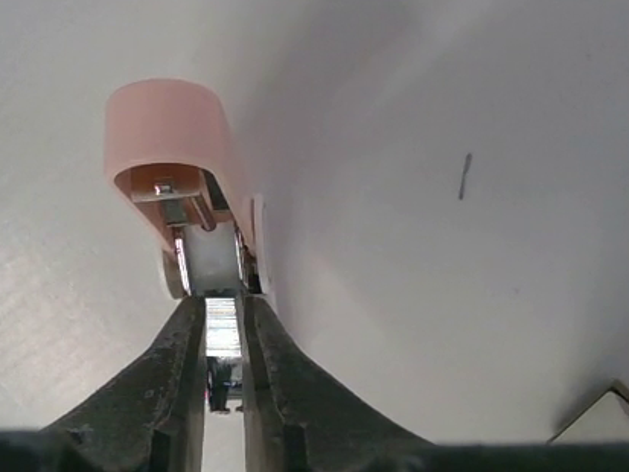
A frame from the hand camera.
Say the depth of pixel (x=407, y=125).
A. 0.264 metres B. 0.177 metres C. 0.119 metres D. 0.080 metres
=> B
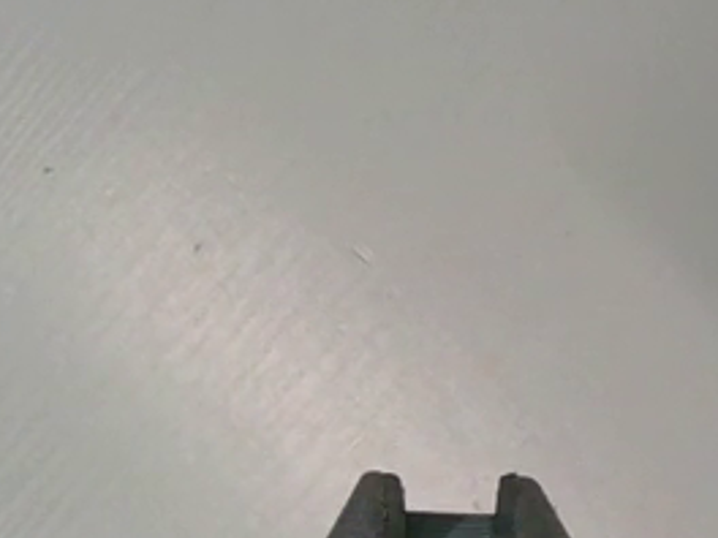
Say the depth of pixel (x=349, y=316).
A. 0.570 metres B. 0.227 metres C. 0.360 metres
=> B
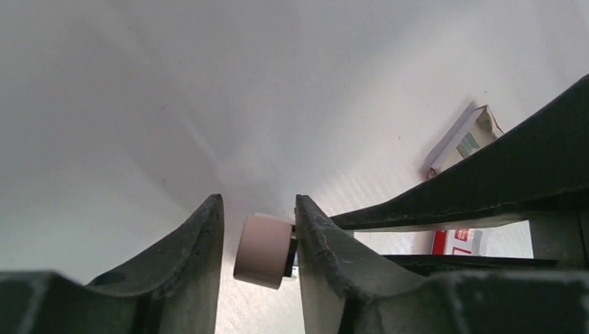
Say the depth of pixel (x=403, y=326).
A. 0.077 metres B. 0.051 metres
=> B
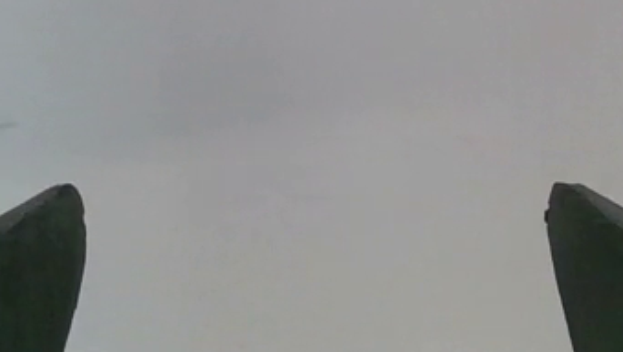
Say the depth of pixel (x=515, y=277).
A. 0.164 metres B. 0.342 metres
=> B
